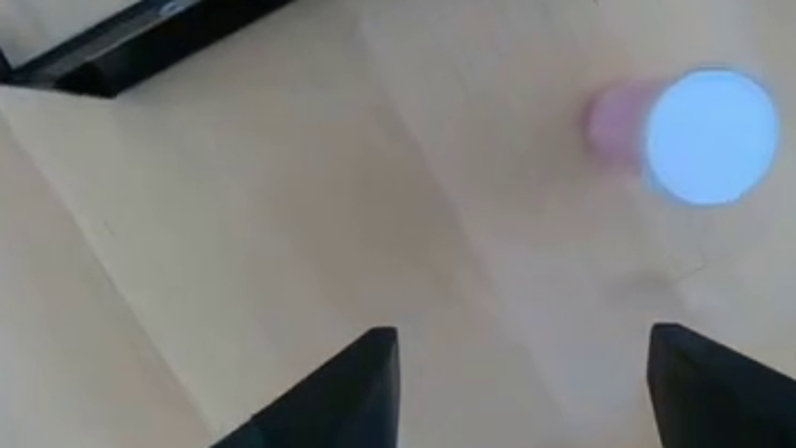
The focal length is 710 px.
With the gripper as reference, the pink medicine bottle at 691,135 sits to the right.
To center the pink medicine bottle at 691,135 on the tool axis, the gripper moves 3.3 cm right and 2.8 cm up.
